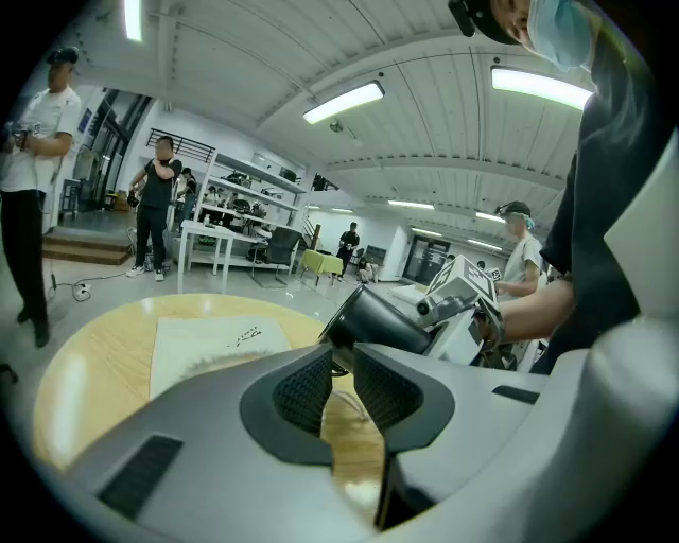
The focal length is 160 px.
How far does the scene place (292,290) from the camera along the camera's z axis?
2798mm

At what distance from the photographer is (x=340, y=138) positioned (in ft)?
8.60

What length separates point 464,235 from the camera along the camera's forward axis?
509.1 centimetres

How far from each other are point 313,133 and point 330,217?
3645 millimetres

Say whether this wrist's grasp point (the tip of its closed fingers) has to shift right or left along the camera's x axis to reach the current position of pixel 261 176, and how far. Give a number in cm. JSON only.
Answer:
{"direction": "left", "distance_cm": 151.7}

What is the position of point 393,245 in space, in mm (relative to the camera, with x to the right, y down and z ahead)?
(1888, -805, 5583)

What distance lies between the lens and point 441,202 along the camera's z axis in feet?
12.60

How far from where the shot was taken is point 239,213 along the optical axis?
2366 mm

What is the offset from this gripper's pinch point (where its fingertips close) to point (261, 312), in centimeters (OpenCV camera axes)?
(-23.1, 7.3, 30.9)

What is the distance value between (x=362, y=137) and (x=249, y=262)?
3.13 meters

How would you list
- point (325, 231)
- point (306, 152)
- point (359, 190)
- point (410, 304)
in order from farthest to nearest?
1. point (325, 231)
2. point (359, 190)
3. point (306, 152)
4. point (410, 304)

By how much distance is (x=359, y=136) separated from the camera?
2430 millimetres

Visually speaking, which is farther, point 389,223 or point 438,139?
point 389,223

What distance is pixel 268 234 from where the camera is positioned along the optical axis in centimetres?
286.3

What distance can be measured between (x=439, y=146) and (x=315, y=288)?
3429 millimetres

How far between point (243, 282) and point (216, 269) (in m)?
0.61

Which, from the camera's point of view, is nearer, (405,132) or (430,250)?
(405,132)

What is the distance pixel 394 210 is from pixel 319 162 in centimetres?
308.2

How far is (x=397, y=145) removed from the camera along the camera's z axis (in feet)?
7.79

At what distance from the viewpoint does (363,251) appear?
19.938 feet

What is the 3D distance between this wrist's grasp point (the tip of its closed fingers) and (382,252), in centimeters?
581.8

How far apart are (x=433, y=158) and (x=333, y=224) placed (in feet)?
14.08

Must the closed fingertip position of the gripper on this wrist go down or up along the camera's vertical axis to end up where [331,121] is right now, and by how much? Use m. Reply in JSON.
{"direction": "up", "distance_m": 2.546}

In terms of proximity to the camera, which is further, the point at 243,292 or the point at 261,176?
the point at 261,176

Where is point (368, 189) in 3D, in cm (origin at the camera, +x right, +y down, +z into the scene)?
(88.6, -247.8, 472.3)

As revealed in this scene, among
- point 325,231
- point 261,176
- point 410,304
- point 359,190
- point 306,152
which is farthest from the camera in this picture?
point 325,231

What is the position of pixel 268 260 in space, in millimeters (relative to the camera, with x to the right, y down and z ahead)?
(-1121, -117, 2391)
